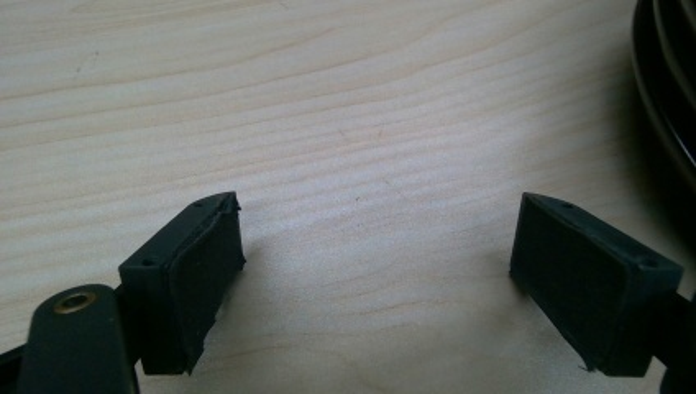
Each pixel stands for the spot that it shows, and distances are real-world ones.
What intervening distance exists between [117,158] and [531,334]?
0.139 m

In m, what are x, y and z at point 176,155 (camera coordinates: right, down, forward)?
(-0.059, -0.014, 0.121)

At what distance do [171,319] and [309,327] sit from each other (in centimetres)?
4.0

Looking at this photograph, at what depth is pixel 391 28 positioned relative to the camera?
0.153m

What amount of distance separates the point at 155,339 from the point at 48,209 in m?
0.079

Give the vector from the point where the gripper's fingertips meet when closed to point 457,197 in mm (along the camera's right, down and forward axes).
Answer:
(25, -7, 0)

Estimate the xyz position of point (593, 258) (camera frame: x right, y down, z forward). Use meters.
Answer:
(0.046, 0.012, 0.067)

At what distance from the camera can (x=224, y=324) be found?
9.5 cm

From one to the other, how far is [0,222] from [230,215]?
0.271ft

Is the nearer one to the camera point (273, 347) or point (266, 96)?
point (273, 347)

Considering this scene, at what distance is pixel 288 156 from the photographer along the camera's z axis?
0.121 meters

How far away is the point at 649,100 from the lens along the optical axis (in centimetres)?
10.3

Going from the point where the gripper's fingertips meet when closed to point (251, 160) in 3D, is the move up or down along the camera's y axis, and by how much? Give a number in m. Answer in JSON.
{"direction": "up", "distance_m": 0.020}

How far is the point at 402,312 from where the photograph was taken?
97mm

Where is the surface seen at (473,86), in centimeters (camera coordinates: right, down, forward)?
(4.8, -4.3, 13.7)

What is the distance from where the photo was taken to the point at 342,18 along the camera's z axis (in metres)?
0.156

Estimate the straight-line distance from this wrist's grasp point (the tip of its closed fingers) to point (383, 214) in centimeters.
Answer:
0.4

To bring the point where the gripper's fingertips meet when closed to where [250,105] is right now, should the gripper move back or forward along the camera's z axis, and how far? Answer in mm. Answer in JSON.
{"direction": "forward", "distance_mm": 19}

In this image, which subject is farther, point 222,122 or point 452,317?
point 222,122

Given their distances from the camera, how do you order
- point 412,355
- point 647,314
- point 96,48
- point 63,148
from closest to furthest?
1. point 647,314
2. point 412,355
3. point 63,148
4. point 96,48

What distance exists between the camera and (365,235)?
0.353 ft

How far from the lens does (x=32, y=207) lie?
11.2 cm

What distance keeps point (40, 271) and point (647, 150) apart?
19.8cm

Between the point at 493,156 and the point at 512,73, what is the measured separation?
0.043 meters

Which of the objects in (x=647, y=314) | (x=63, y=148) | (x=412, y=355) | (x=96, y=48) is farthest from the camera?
(x=96, y=48)

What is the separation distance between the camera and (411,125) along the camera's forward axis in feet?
0.419

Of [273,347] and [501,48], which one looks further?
[501,48]
